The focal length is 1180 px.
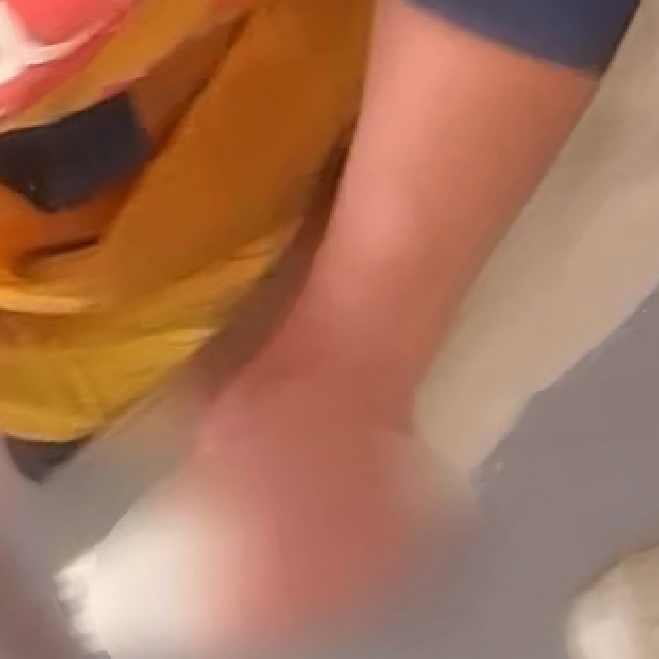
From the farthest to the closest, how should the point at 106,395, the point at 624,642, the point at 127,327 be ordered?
the point at 106,395, the point at 127,327, the point at 624,642

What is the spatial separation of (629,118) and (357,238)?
0.528 feet

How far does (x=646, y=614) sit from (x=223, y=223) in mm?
262

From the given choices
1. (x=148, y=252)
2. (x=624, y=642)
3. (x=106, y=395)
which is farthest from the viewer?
(x=106, y=395)

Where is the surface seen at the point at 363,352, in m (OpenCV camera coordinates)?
(0.012, 0.008, 0.424)

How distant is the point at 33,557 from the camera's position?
0.725 m

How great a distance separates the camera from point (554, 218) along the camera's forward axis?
1.618 ft

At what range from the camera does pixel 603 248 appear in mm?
501

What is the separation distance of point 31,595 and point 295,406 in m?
0.341

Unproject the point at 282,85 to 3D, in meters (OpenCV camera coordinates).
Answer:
(-0.018, -0.096, 0.474)

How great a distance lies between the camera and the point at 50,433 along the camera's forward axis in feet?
2.504

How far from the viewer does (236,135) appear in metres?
0.492

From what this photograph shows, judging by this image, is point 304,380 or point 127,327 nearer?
point 304,380

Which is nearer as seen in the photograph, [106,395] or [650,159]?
[650,159]

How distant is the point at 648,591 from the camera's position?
484 mm

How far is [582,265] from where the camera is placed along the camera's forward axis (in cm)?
50.1

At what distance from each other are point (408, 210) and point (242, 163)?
0.452 ft

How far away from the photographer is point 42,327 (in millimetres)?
606

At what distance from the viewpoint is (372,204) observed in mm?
407

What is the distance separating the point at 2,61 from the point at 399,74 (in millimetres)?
154

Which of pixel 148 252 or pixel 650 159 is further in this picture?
pixel 148 252

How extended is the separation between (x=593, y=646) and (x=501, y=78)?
0.248 meters

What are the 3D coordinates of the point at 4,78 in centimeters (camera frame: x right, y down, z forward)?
(-7.9, -6.1, 29.6)
